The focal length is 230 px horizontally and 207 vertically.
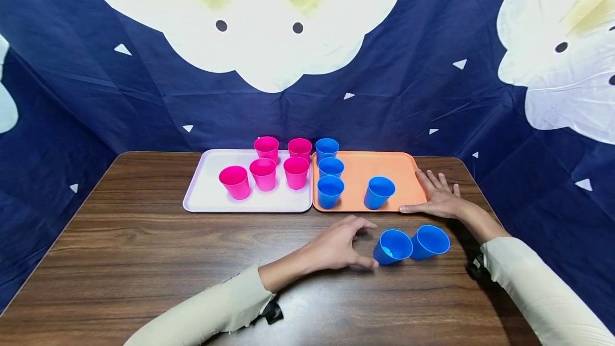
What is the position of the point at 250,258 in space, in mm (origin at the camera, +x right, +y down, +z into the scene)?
(-136, 200, 470)

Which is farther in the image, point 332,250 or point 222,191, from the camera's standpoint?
point 222,191

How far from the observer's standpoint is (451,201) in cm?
51.5

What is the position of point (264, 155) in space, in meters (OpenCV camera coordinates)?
(-0.131, -0.049, 0.577)

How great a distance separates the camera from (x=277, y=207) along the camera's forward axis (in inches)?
21.61

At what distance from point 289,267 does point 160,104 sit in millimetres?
477

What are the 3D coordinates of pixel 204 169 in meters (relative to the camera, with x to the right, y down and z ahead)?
(-0.293, -0.007, 0.593)

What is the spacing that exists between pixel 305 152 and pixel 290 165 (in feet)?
0.232

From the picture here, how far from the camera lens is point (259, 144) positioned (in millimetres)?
571

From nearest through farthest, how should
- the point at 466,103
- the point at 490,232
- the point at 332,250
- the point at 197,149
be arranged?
1. the point at 332,250
2. the point at 490,232
3. the point at 466,103
4. the point at 197,149

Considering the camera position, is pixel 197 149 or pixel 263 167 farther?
pixel 197 149

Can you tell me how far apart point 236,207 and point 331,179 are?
0.792 feet

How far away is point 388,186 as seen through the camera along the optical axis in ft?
1.677

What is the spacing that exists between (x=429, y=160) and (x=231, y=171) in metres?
0.579

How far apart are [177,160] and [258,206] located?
0.293 metres

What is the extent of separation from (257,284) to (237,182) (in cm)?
23.4

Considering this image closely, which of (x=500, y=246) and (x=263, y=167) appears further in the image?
(x=263, y=167)

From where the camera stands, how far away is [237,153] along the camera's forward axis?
2.115ft

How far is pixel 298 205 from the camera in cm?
55.4

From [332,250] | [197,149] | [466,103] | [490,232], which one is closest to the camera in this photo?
[332,250]

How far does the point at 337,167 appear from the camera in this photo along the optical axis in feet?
1.783

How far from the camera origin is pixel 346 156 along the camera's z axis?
697 mm

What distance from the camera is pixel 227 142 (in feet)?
2.082
